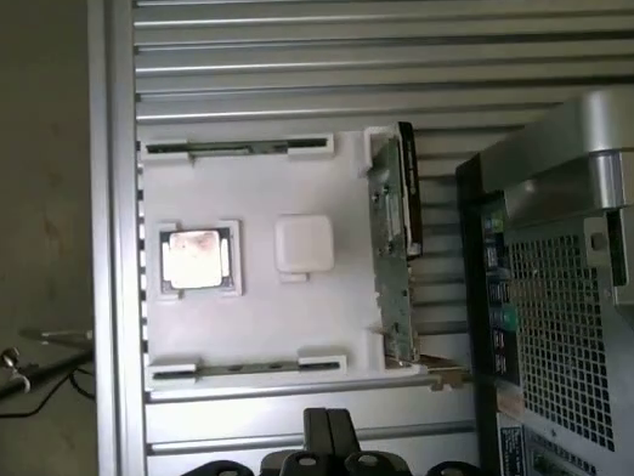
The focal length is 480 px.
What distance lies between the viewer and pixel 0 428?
112.8cm

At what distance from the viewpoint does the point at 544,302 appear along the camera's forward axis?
0.301 metres

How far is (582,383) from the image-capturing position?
10.54 inches

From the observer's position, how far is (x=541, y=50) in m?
0.407

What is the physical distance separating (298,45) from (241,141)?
0.107 meters

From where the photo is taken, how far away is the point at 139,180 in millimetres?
372

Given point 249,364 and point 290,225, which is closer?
point 290,225

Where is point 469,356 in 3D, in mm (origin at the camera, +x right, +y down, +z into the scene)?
(120, 94, 382)

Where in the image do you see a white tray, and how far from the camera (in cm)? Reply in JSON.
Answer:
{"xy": [267, 317], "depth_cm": 36.4}

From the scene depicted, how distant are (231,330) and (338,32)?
0.843 feet

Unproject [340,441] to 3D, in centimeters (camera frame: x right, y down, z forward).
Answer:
(0.6, 5.4, 12.6)

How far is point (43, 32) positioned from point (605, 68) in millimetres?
1349

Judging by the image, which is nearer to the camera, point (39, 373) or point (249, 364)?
point (249, 364)

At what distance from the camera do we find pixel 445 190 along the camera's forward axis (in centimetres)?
39.2

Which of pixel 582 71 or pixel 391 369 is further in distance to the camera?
pixel 582 71

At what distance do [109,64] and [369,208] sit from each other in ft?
0.791

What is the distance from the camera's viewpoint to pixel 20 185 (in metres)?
1.198

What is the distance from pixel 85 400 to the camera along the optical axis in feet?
3.756
